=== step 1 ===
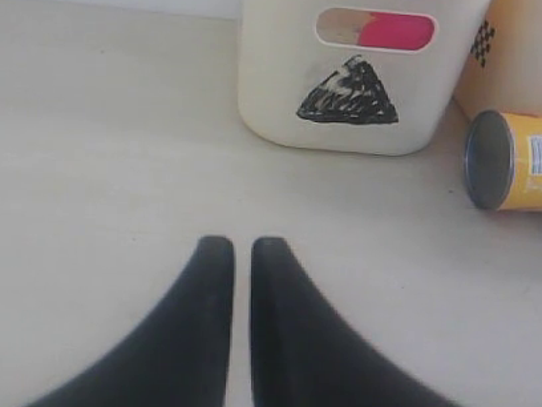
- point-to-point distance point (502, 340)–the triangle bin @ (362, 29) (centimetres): 21.4
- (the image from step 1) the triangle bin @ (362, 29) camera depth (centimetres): 43.9
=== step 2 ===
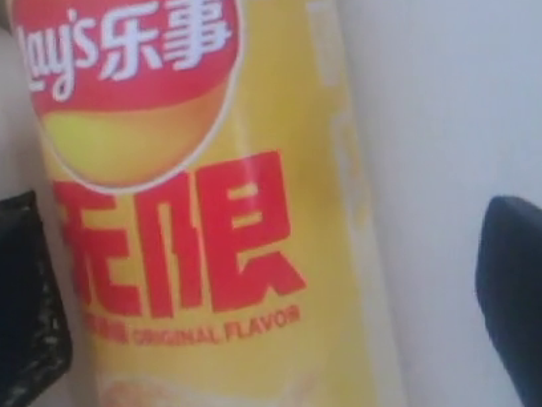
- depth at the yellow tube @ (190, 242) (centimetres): 11.3
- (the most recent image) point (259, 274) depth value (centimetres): 11.5
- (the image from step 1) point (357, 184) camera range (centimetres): 44.7
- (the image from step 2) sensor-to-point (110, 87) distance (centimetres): 10.8
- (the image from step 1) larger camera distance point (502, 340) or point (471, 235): point (471, 235)
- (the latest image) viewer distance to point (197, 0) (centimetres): 10.3
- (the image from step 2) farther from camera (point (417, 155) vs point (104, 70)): point (417, 155)
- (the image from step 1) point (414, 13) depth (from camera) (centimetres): 40.9
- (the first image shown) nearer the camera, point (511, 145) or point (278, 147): point (511, 145)
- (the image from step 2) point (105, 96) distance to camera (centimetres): 10.8
